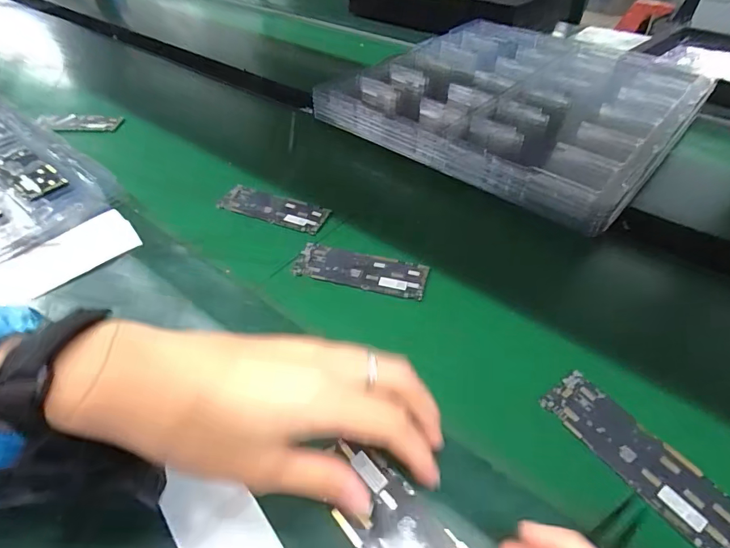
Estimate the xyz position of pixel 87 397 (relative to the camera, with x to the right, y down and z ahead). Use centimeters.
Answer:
(-12.6, 5.6, 19.1)

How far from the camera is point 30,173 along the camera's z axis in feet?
1.565

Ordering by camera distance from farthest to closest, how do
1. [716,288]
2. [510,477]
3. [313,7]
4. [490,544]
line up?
[313,7], [716,288], [510,477], [490,544]

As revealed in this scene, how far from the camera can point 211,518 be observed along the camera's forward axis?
0.249 meters

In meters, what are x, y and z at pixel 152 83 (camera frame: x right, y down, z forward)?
(-0.418, -0.376, 0.827)

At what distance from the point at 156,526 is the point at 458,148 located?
44.0 centimetres

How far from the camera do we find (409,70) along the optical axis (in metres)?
0.645

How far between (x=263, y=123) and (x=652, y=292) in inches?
23.13

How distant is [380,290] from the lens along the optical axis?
38.5cm

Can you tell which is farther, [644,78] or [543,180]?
[644,78]

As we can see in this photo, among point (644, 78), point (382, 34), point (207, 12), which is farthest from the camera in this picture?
point (207, 12)

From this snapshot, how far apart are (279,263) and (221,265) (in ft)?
0.178

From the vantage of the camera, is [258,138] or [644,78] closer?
[644,78]

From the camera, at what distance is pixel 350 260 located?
1.341 feet

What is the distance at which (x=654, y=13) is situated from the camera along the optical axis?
1.766 metres

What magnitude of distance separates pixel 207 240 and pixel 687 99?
0.609 metres

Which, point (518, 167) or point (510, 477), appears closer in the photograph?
point (510, 477)

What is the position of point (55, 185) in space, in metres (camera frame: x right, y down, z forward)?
(-0.343, -0.097, 0.464)

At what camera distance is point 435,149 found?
1.623ft

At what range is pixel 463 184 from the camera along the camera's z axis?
0.484 meters

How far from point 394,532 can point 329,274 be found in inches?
8.72

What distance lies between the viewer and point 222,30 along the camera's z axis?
1.231m

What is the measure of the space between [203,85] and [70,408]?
0.717m
